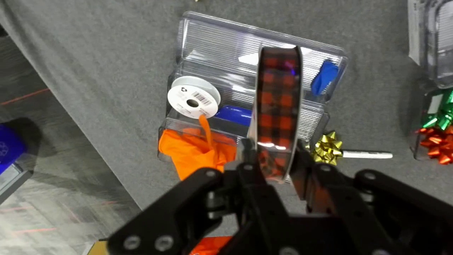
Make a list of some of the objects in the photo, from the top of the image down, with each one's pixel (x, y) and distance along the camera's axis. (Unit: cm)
- clear plastic container: [223, 53], 42.7 cm
- blue balloon: [328, 71], 40.1 cm
- gold gift bow: [327, 149], 47.4 cm
- white marker: [346, 154], 49.5 cm

